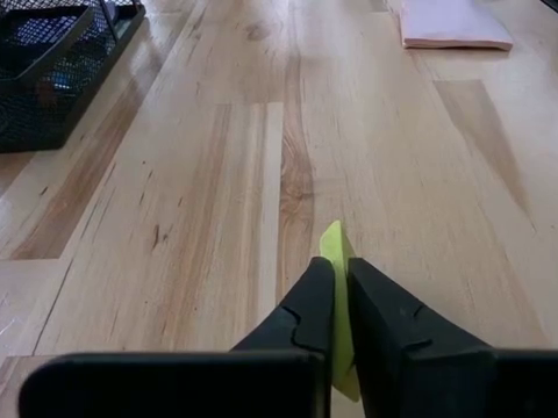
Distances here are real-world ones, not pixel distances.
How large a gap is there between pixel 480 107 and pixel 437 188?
0.08m

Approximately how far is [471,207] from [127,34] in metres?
0.29

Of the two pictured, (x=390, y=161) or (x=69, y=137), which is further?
(x=69, y=137)

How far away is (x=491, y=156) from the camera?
0.597 feet

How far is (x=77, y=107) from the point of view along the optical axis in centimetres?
23.4

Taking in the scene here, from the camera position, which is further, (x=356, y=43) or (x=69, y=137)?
(x=356, y=43)

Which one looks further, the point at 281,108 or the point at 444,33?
the point at 444,33

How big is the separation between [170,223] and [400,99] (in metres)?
0.15

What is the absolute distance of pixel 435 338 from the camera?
0.06 meters

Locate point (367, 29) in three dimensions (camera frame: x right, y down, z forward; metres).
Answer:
(0.073, -0.147, 0.303)

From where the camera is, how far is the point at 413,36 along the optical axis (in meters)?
0.27

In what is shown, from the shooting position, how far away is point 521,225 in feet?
0.49

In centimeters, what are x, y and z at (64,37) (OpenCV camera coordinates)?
(-12.1, -9.7, 22.3)

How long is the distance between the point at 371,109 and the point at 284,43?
0.373 ft

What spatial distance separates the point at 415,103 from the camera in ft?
0.72

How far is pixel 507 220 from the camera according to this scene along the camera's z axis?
15.3 centimetres

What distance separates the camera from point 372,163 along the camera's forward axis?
0.19 m

